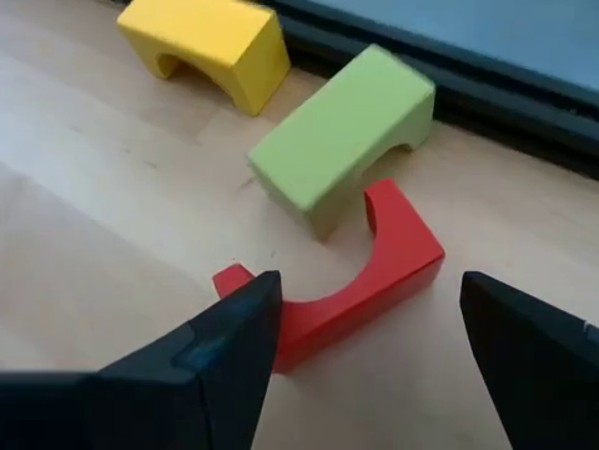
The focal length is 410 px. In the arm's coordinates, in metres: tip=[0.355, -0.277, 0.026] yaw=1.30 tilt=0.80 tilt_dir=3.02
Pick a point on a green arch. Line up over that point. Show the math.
Green arch: at (341, 131)
Spot straight below the gripper: (371, 291)
Offset right in the image ≈ -0.008 m
Offset up in the image ≈ 0.050 m
Image right, in the arm's axes = (cos(yaw), sin(yaw)) = (cos(1.30), sin(1.30)) = (0.267, 0.964)
Image up, in the arm's axes = (-sin(yaw), cos(yaw)) = (-0.964, 0.267)
Move = offset right * image right + offset up * image up = -0.008 * (0.267, 0.964) + 0.050 * (-0.964, 0.267) = (-0.050, 0.006) m
Goal = tip + move = (0.355, -0.277) + (-0.050, 0.006) = (0.305, -0.271) m
Distance to move = sqrt((-0.050)^2 + 0.006^2) = 0.050 m
Lined up before moving (within 0.02 m)? 0.050 >= 0.02, so no
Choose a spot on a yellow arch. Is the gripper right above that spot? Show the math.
Yellow arch: at (205, 45)
Spot straight below the gripper: (371, 291)
Offset right in the image ≈ -0.057 m
Offset up in the image ≈ 0.091 m
Image right, in the arm's axes = (cos(yaw), sin(yaw)) = (cos(1.30), sin(1.30)) = (0.267, 0.964)
Image up, in the arm's axes = (-sin(yaw), cos(yaw)) = (-0.964, 0.267)
Move = offset right * image right + offset up * image up = -0.057 * (0.267, 0.964) + 0.091 * (-0.964, 0.267) = (-0.103, -0.031) m
Goal = tip + move = (0.355, -0.277) + (-0.103, -0.031) = (0.252, -0.308) m
Distance to move = sqrt((-0.103)^2 + (-0.031)^2) = 0.108 m
Lined up (within 0.02 m)? 0.108 >= 0.02, so no
